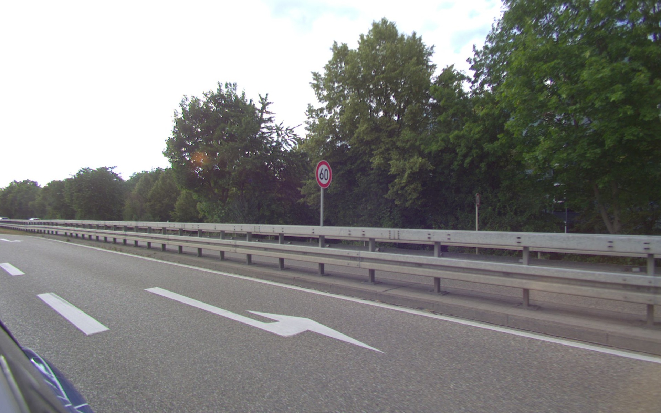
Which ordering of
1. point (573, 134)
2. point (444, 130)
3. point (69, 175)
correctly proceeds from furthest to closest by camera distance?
point (69, 175) > point (444, 130) > point (573, 134)

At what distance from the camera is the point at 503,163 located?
1860 centimetres

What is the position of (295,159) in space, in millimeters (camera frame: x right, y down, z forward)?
(-2594, -3859, 29737)

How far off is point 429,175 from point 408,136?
93.8 inches

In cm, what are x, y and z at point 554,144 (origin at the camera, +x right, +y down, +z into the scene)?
(801, -206, 1204)

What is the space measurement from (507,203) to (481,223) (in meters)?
1.47

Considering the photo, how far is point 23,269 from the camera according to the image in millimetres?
9603

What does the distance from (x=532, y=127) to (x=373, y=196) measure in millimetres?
9495

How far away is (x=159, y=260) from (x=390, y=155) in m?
12.2

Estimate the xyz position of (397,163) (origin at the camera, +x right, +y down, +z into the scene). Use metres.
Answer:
(3.54, -2.01, 16.96)

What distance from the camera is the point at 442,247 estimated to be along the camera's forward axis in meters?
5.70

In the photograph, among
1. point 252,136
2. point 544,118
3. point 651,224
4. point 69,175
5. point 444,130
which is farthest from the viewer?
point 69,175

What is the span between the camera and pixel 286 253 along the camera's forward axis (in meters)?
7.77

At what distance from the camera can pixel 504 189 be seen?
1638 cm

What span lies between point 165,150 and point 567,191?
100 feet

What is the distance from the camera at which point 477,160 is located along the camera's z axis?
1557 cm

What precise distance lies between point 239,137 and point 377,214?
41.2 ft

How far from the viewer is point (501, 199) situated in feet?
53.3

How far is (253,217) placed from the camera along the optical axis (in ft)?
90.8

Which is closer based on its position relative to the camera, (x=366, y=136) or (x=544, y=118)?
(x=544, y=118)

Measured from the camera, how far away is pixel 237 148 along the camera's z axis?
25.7 m

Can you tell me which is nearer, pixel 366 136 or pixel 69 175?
pixel 366 136

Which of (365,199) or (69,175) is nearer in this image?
(365,199)
